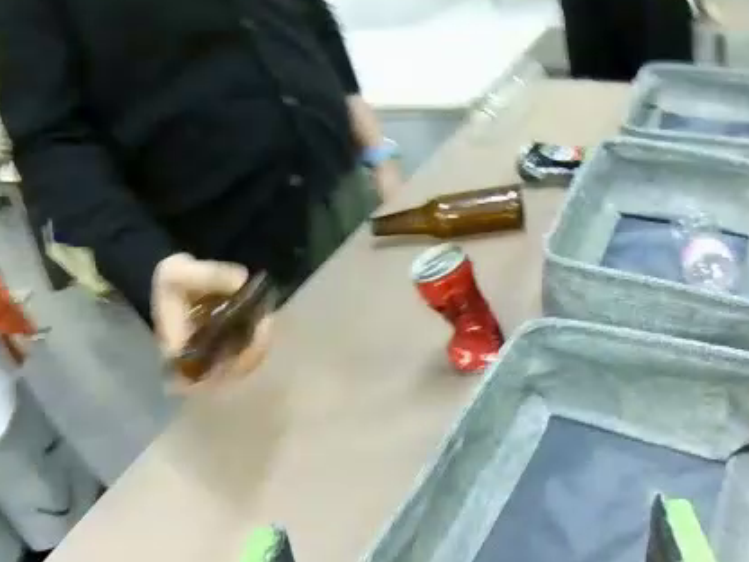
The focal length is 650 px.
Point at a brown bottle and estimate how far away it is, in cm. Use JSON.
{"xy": [485, 211], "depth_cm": 75.4}
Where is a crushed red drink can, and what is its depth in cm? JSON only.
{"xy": [440, 271], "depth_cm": 53.9}
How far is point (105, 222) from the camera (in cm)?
59.0
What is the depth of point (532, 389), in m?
0.546
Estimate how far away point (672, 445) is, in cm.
47.3
